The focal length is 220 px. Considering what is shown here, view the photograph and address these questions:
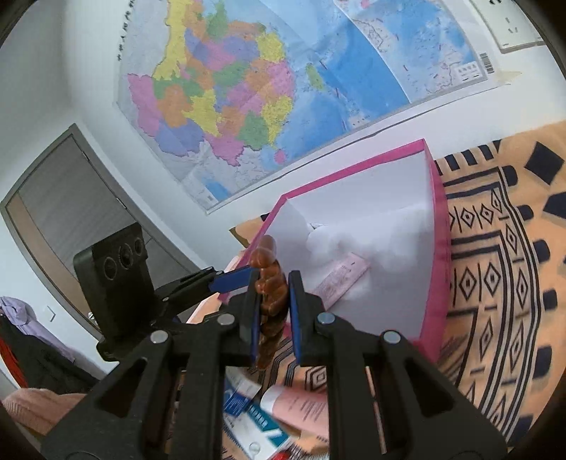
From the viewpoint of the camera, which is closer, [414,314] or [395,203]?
[414,314]

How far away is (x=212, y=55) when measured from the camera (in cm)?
31.1

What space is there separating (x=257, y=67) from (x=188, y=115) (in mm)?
260

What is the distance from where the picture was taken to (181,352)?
6.1cm

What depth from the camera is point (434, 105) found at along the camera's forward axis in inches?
7.91

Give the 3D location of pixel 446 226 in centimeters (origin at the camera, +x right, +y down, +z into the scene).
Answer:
(18.9, 0.5, 18.5)

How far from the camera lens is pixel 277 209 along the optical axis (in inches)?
16.50

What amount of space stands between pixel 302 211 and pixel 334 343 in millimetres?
385

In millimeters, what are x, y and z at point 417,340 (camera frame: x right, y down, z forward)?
(83, 69, 92)

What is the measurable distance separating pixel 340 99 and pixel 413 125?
0.380 ft

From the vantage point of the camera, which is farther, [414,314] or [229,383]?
[229,383]

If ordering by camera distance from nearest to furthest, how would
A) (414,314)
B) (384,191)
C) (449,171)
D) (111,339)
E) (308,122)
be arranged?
(111,339) → (414,314) → (449,171) → (384,191) → (308,122)

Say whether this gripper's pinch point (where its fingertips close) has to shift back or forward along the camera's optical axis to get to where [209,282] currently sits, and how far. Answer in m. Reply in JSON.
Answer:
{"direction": "forward", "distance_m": 0.070}

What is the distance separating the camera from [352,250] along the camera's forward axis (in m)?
0.34

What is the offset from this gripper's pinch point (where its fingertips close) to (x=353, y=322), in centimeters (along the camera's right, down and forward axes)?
(9.9, 9.1, 11.4)

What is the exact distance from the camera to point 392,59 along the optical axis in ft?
0.62

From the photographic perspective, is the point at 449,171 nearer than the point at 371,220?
Yes

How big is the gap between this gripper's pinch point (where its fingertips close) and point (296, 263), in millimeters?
298

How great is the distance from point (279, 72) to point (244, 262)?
0.32 m

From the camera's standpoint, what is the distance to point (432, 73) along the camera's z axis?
0.17 metres

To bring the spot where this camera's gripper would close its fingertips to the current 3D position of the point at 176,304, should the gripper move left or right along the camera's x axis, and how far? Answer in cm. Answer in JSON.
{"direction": "left", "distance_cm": 9.6}

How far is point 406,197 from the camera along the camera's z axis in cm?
28.9

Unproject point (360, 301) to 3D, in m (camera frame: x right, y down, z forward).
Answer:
(0.113, 0.104, 0.258)

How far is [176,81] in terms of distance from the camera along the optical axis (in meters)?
0.40

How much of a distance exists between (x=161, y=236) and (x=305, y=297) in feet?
4.96

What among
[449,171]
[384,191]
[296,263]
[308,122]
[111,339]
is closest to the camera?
[111,339]

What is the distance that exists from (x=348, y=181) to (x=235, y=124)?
0.27 m
